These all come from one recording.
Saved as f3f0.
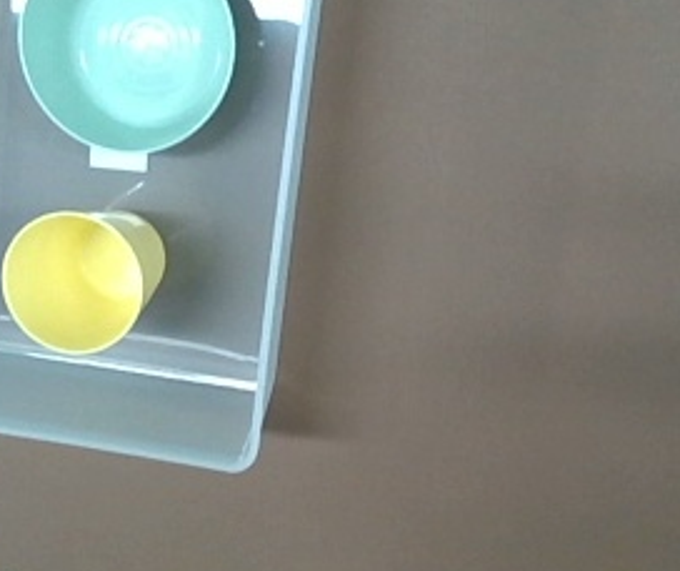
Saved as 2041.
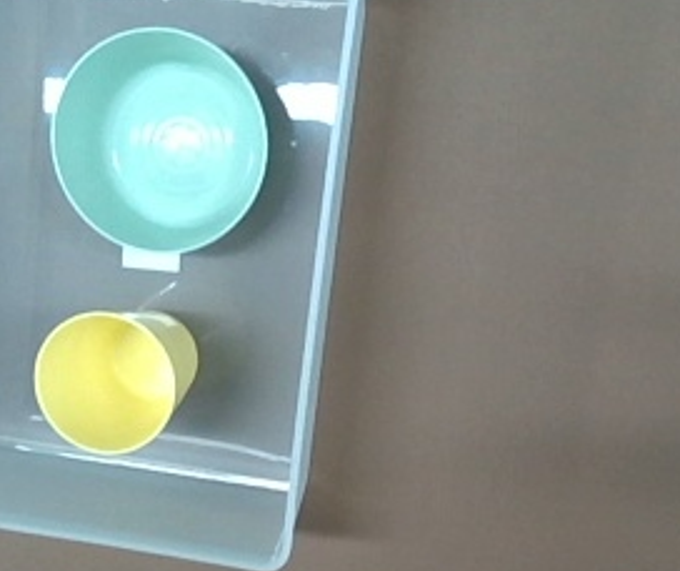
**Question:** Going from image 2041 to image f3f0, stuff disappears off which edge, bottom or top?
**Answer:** top

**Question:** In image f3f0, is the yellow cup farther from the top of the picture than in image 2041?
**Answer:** no

